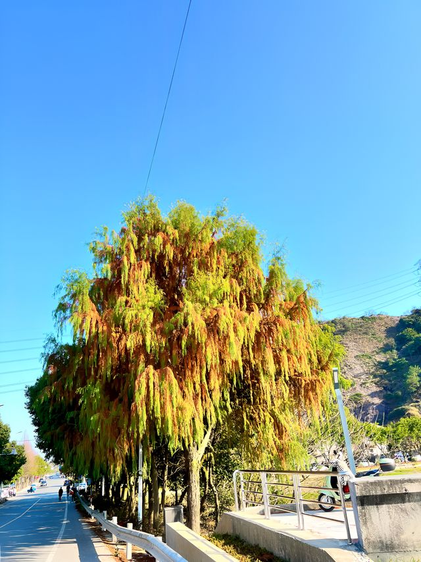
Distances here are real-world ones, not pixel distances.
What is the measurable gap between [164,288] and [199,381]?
327 centimetres

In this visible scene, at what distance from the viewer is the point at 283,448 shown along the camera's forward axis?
1361cm

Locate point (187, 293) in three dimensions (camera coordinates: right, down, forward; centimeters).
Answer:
(-64, 34, 1167)

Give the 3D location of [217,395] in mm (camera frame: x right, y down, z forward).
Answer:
(185, 3066, 11375)

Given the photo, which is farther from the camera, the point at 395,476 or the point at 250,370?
the point at 250,370

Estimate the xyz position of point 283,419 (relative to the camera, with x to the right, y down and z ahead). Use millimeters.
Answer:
(2337, 4402, 13531)

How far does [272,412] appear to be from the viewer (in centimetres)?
1358

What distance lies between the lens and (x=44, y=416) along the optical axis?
20.4 m

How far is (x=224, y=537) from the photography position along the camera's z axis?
9.89 metres

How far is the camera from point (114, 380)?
40.1 ft

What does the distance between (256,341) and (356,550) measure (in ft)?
23.7

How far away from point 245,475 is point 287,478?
186cm

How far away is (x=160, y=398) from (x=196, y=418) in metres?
1.25

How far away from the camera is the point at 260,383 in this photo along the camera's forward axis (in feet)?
41.5

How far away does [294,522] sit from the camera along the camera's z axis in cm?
845

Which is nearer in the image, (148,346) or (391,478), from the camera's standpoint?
(391,478)

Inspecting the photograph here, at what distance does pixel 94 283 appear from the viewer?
1261 cm

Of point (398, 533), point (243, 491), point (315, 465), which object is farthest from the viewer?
point (315, 465)

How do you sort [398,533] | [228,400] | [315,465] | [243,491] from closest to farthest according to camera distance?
1. [398,533]
2. [243,491]
3. [228,400]
4. [315,465]

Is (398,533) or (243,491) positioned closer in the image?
(398,533)

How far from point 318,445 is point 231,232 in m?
14.2

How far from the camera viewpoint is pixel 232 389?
13.4m

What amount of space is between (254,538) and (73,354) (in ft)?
24.3
